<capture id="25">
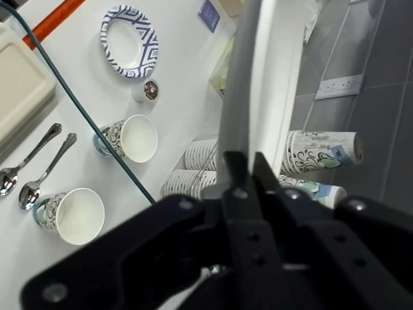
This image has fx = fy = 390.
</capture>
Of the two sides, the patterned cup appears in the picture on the left.
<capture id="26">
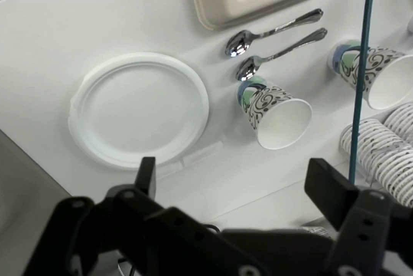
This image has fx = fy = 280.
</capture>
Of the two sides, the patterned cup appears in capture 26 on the right.
